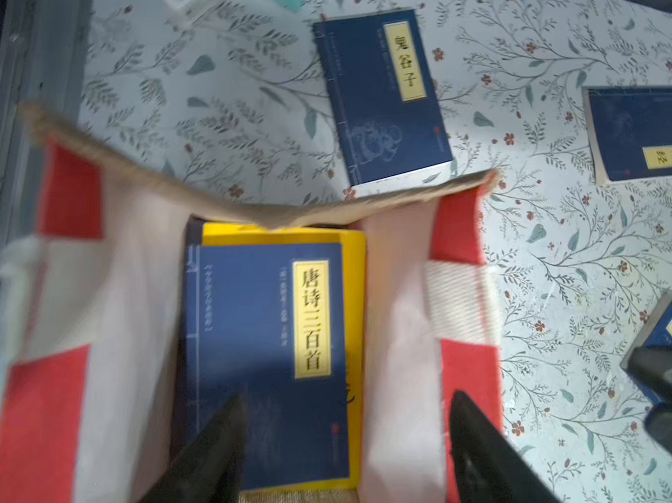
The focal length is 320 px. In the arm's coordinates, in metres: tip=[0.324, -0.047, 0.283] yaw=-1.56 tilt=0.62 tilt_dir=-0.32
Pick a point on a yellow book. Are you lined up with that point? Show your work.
Yellow book: pixel (356, 281)
Spot straight below the gripper: (297, 317)
Offset right in the picture ≈ 0.050 m
Offset up in the picture ≈ 0.026 m
Picture right, in the arm's axes = (cos(yaw), sin(yaw)) = (cos(-1.56), sin(-1.56)) = (0.011, -1.000)
Picture up, in the arm's axes = (-sin(yaw), cos(yaw)) = (1.000, 0.011)
Move = offset right · picture right + offset up · picture up = 0.050 · (0.011, -1.000) + 0.026 · (1.000, 0.011) = (0.027, -0.050) m
Goal = tip + move = (0.324, -0.047) + (0.027, -0.050) = (0.351, -0.097) m
Length of the move = √(0.027² + (-0.050)²) = 0.057 m
Lined up (within 0.02 m)? 0.057 ≥ 0.02, so no
